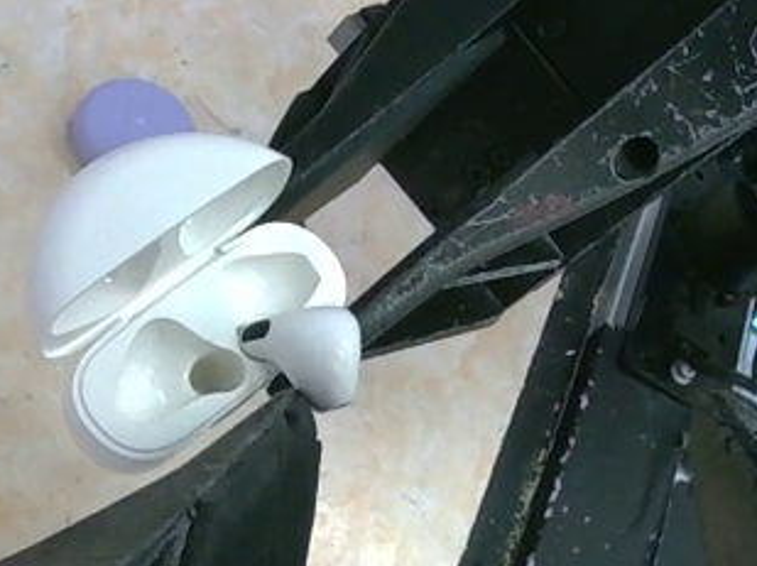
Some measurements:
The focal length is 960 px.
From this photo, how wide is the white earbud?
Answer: 1.6 cm.
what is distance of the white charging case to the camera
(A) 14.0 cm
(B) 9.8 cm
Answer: A
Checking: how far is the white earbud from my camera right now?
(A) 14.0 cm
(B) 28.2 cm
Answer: A
